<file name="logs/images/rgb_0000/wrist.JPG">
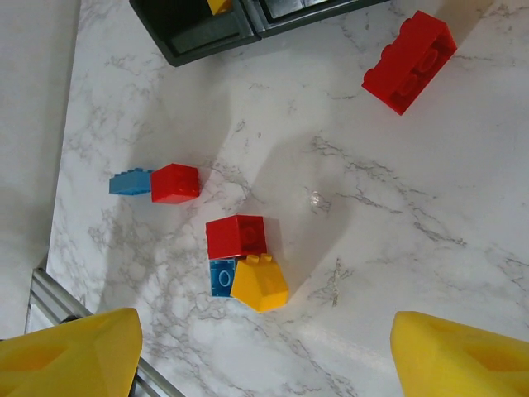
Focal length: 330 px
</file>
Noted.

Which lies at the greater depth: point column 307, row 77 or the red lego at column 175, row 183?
The red lego at column 175, row 183.

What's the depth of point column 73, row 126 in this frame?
~574 mm.

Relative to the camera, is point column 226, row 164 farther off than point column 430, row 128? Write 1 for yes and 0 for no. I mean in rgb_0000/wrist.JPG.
1

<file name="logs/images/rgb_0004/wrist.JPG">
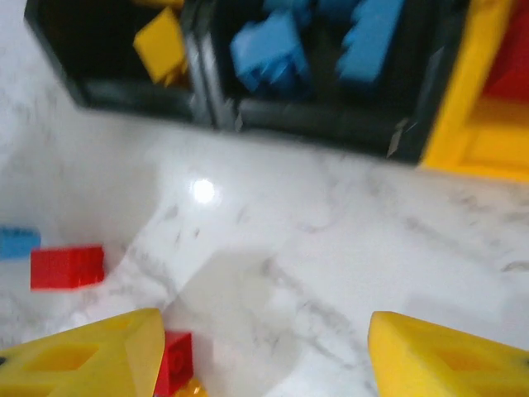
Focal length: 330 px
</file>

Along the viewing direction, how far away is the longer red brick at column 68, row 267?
~234 mm.

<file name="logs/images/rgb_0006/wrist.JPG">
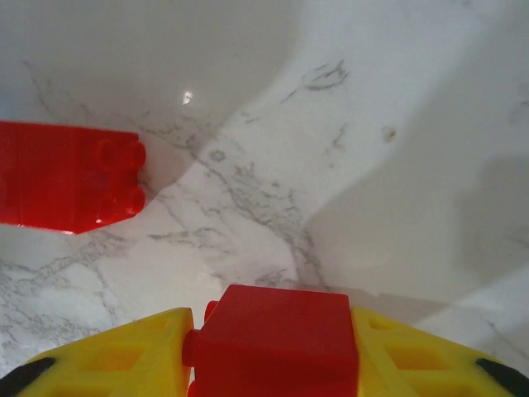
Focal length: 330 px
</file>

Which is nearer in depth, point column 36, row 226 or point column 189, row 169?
Point column 36, row 226.

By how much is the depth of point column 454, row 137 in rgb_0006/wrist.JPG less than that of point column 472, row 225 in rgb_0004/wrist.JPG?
90 mm.

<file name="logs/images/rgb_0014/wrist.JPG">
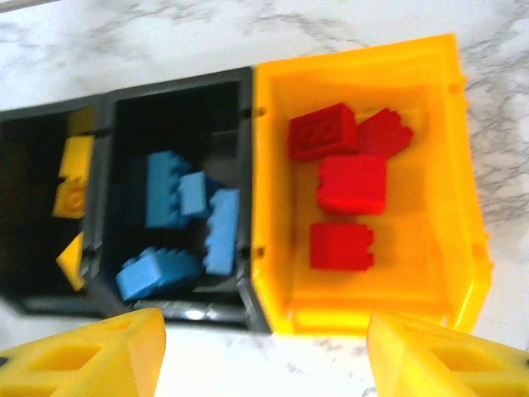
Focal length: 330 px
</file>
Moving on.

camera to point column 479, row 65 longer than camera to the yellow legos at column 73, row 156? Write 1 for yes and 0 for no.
0

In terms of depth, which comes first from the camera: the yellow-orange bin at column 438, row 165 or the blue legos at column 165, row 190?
The yellow-orange bin.

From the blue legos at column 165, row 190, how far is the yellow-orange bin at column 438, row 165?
~203 mm.

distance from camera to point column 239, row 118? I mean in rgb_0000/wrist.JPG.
~305 mm.

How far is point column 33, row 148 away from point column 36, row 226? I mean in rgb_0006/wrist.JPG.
~23 mm.

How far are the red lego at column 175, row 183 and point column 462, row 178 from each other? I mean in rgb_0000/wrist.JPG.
~236 mm.

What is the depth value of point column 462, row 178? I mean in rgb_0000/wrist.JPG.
~185 mm.

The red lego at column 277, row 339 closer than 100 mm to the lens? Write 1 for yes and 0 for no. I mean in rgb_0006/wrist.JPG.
1

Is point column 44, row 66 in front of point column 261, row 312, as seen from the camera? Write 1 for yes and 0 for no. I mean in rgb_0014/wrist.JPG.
0

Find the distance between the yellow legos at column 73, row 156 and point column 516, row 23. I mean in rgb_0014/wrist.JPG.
~390 mm.

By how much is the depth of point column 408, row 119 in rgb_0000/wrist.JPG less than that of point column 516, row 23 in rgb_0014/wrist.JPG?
42 mm.

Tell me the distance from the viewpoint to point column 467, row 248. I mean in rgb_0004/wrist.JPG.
~188 mm.

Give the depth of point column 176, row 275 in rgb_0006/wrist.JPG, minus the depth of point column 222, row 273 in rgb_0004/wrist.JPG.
-108 mm.

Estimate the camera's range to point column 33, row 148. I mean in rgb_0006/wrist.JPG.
~93 mm.

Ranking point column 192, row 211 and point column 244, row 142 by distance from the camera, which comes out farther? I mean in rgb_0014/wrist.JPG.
Point column 192, row 211.

